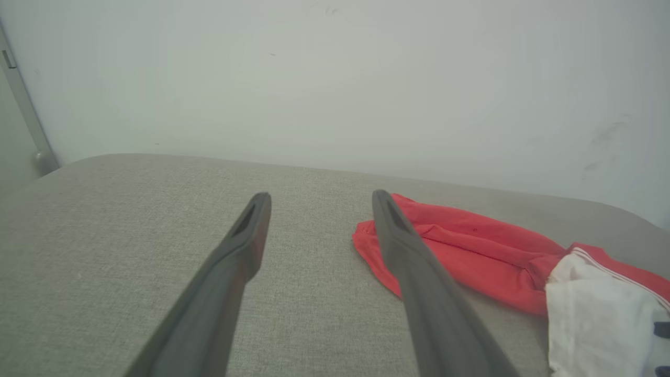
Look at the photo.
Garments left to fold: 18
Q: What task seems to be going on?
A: Handling or folding a garment
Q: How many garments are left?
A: There are 18 garments left to fold.
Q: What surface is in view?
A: It is a grey surface that looks covered in fabric.
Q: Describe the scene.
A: Two dark gripper fingers reach out over a grey, fabric-like surface. A crumpled red and white piece of clothing lies on the right side, running out of the frame. A plain pale wall stands behind the surface.
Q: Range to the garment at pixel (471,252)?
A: 26.1 cm
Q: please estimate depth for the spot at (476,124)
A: 58.7 cm
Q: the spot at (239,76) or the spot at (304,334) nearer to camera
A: the spot at (304,334)
